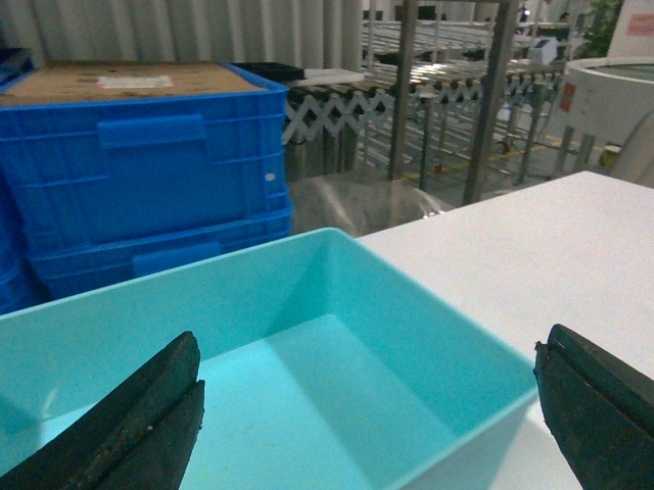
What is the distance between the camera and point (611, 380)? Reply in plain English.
About 7.9 cm from the camera.
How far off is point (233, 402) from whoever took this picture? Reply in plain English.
34.0 cm, roughly.
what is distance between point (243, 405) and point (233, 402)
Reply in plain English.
roughly 0.9 cm
